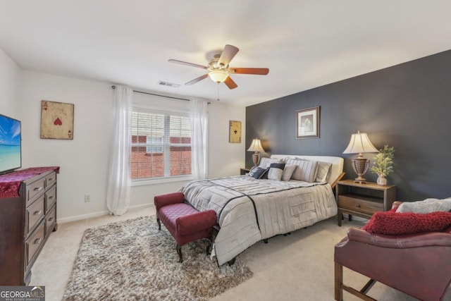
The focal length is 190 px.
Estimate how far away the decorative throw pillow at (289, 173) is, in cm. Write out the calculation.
Endpoints: (292, 164), (284, 181)
True size ≈ 33.2 cm
Apparent size = √((292 − 284)² + (181 − 164)²) = 19 px
Distance = focal length × true size ÷ apparent size = 190 × 33.2 ÷ 19 = 332.0 cm
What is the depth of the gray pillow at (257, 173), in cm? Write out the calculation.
Endpoints: (248, 172), (267, 172)
True size ≈ 36.1 cm
Apparent size = 267 − 248 = 19 px
Distance = focal length × true size ÷ apparent size = 190 × 36.1 ÷ 19 = 361.0 cm
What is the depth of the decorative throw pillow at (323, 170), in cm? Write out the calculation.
Endpoints: (325, 162), (322, 182)
True size ≈ 36.9 cm
Apparent size = √((325 − 322)² + (182 − 162)²) = 20 px
Distance = focal length × true size ÷ apparent size = 190 × 36.9 ÷ 20 = 350.6 cm
